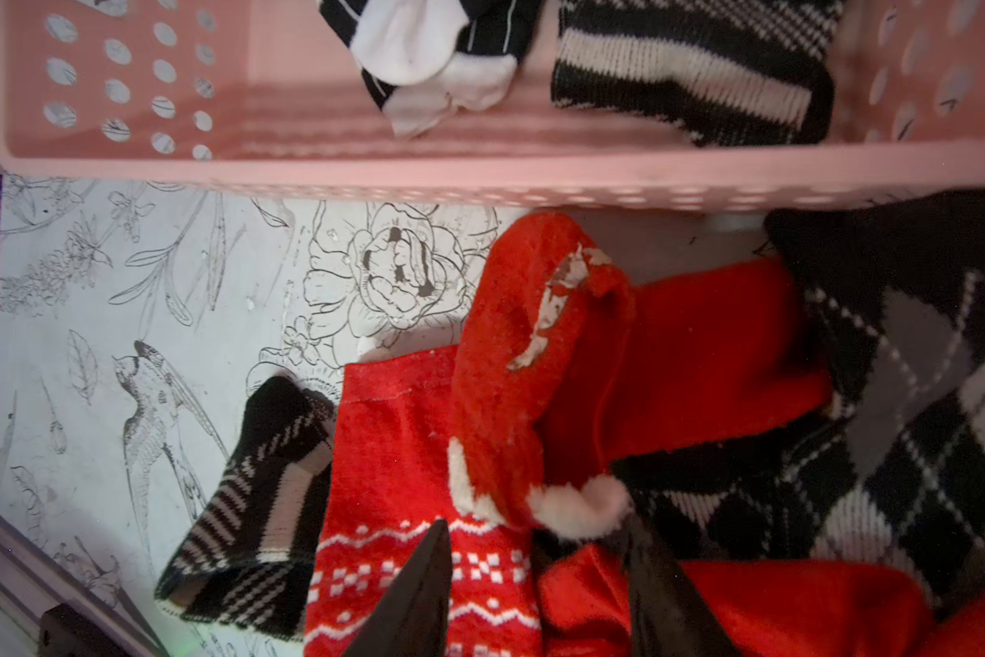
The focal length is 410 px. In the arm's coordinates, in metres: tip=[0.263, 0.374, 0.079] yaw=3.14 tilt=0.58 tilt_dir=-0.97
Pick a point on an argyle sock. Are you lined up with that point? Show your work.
Argyle sock: at (948, 358)
Going straight down, the gripper lands at: (601, 450)
Error right in the picture ≈ 0.088 m
Error up in the picture ≈ 0.041 m
Picture right, in the arm's axes = (cos(yaw), sin(yaw)) = (cos(3.14), sin(3.14)) = (-1.000, 0.002)
Picture up, in the arm's axes = (-sin(yaw), cos(yaw)) = (-0.002, -1.000)
Move = error right * picture right + error up * picture up = 0.088 * (-1.000, 0.002) + 0.041 * (-0.002, -1.000) = (-0.088, -0.041) m
Target = tip + move = (0.263, 0.374) + (-0.088, -0.041) = (0.175, 0.333) m
Length of the move = sqrt((-0.088)^2 + (-0.041)^2) = 0.097 m
Lined up (within 0.02 m)? 0.097 >= 0.02, so no
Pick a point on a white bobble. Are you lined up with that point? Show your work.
White bobble: at (579, 508)
Going straight down, the gripper lands at: (601, 450)
Error right in the picture ≈ 0.010 m, ignoring height (the point only appears left of the landing spot because of the viewpoint)
Error up in the picture ≈ 0.011 m, ignoring height (the point only appears below the landing spot because of the viewpoint)
Picture right, in the arm's axes = (cos(yaw), sin(yaw)) = (cos(3.14), sin(3.14)) = (-1.000, 0.002)
Picture up, in the arm's axes = (-sin(yaw), cos(yaw)) = (-0.002, -1.000)
Move = error right * picture right + error up * picture up = 0.010 * (-1.000, 0.002) + 0.011 * (-0.002, -1.000) = (-0.010, -0.011) m
Target = tip + move = (0.263, 0.374) + (-0.010, -0.011) = (0.253, 0.363) m
Length of the move = sqrt((-0.010)^2 + (-0.011)^2) = 0.015 m
Lined up (within 0.02 m)? 0.015 < 0.02, so yes
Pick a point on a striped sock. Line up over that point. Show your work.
Striped sock: at (250, 508)
Going straight down, the gripper lands at: (601, 450)
Error right in the picture ≈ -0.129 m
Error up in the picture ≈ -0.022 m
Picture right, in the arm's axes = (cos(yaw), sin(yaw)) = (cos(3.14), sin(3.14)) = (-1.000, 0.002)
Picture up, in the arm's axes = (-sin(yaw), cos(yaw)) = (-0.002, -1.000)
Move = error right * picture right + error up * picture up = -0.129 * (-1.000, 0.002) + (-0.022) * (-0.002, -1.000) = (0.129, 0.022) m
Target = tip + move = (0.263, 0.374) + (0.129, 0.022) = (0.392, 0.396) m
Length of the move = sqrt(0.129^2 + 0.022^2) = 0.131 m
Already lined up (within 0.02 m)? 0.131 >= 0.02, so no
